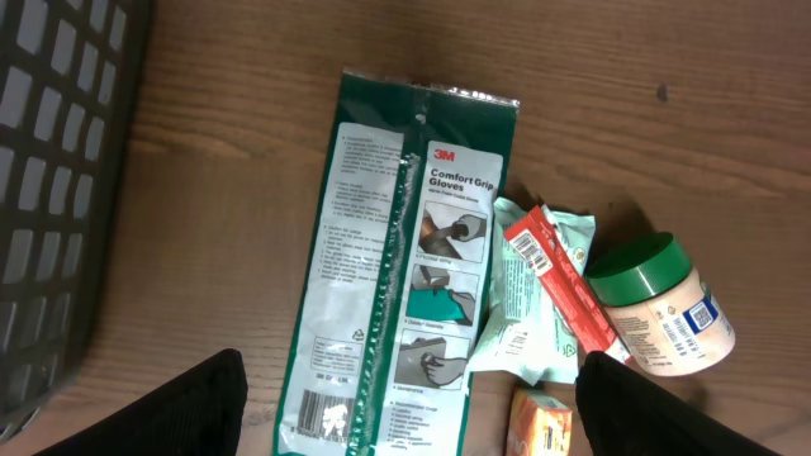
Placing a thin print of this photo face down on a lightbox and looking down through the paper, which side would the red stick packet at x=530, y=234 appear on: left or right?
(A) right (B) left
B
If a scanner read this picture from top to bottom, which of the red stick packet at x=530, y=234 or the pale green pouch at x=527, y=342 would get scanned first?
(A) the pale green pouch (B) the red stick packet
B
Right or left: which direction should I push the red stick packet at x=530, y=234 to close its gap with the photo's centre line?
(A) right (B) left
B
